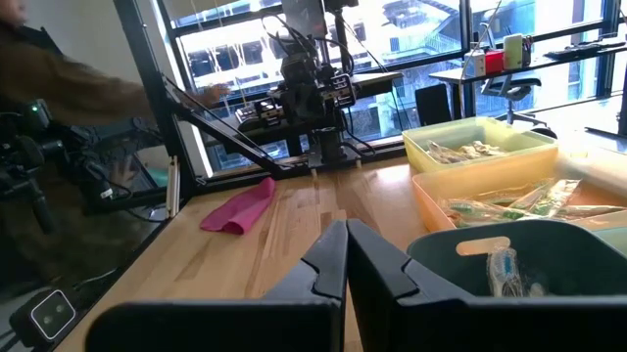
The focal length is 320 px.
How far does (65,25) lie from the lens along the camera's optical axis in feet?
10.26

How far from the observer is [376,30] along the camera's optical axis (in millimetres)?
3635

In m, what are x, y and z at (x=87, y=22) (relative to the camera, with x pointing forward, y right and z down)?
(3.144, -2.335, -1.537)

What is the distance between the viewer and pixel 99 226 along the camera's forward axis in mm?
862

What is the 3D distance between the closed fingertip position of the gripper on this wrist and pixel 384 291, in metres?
0.05

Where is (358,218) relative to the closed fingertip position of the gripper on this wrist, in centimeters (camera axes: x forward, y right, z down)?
(40.5, 5.1, 5.1)

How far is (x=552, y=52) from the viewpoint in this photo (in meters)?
2.32

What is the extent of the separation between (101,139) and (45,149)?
13.9cm

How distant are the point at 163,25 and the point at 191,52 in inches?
14.96

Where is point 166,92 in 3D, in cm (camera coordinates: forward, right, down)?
(68.9, -33.7, -18.3)

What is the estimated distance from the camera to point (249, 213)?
0.59m

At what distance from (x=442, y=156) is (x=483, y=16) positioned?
12.036 feet

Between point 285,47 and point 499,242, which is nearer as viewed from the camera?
point 499,242

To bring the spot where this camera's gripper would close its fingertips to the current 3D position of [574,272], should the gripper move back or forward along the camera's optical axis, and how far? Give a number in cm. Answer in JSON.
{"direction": "forward", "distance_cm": 14.9}

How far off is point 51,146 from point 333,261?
0.86 m

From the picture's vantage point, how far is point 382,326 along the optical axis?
6.5 centimetres

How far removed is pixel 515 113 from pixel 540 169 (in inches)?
140.08

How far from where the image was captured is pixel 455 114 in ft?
8.37

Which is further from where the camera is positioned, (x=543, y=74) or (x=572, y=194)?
(x=543, y=74)

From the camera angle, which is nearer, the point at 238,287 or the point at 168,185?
the point at 238,287

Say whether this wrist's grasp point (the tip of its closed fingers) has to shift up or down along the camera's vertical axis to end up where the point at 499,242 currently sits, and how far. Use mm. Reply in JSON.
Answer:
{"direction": "down", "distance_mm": 43}

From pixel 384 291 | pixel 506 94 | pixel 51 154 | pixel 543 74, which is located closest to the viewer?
pixel 384 291

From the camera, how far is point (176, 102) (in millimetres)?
700

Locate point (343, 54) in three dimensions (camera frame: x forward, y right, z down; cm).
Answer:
(158.2, 11.7, -60.9)

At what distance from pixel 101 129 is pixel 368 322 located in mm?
953

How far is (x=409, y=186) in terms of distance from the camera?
1.930 feet

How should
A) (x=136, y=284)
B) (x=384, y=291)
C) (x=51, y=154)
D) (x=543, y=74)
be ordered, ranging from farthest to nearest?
(x=543, y=74) → (x=51, y=154) → (x=136, y=284) → (x=384, y=291)
